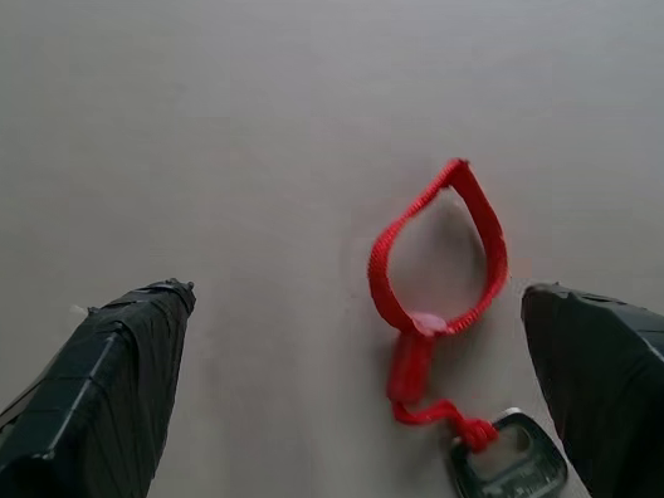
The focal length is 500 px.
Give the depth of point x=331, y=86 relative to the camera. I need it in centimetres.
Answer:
Approx. 16.1 cm
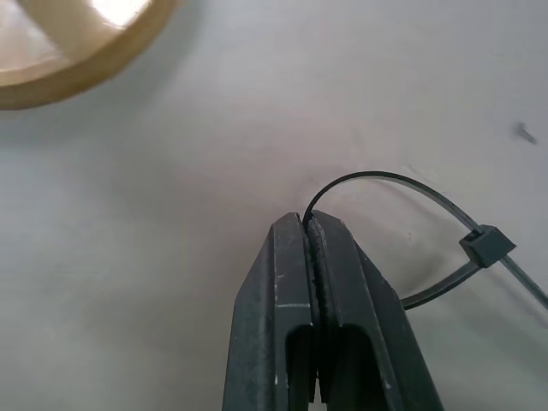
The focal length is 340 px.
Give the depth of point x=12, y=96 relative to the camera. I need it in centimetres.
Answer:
Approx. 13.1 cm
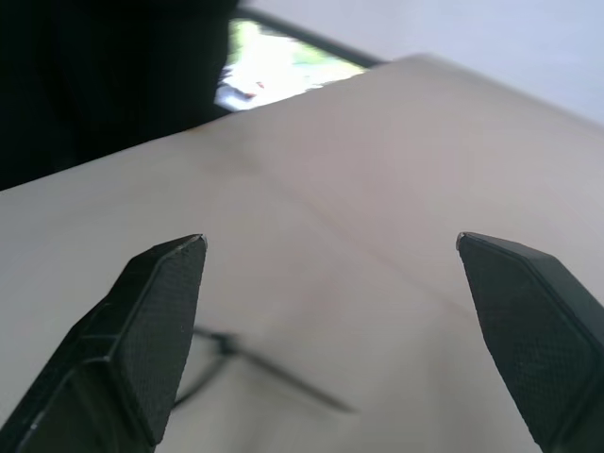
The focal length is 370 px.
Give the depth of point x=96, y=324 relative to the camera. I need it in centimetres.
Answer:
Approx. 5.9 cm
